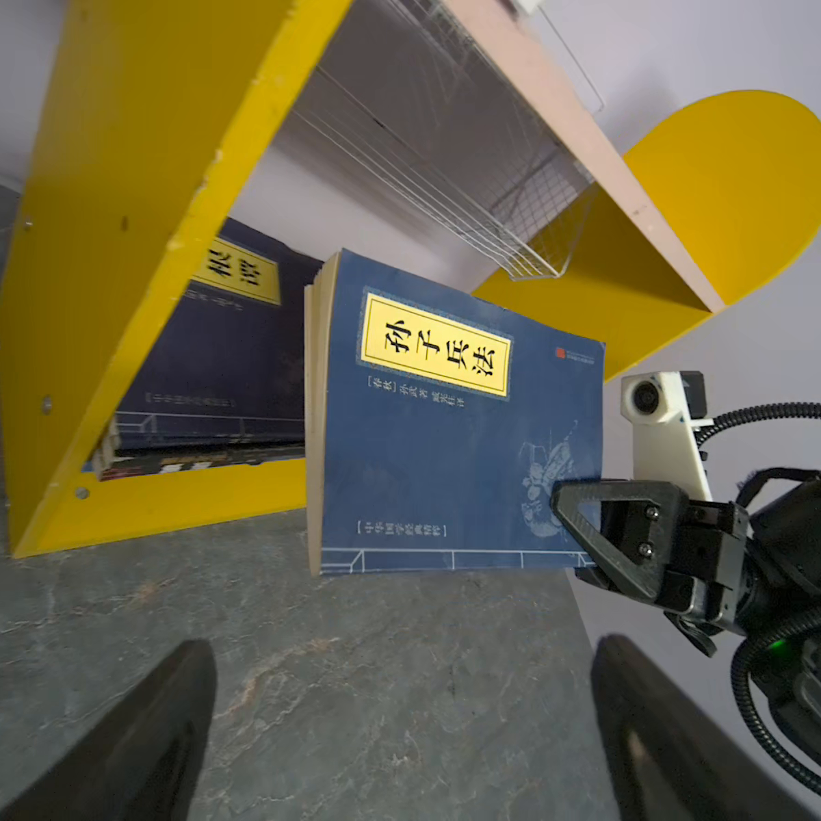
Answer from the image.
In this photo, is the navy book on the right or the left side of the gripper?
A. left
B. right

B

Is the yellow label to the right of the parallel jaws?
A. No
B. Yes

B

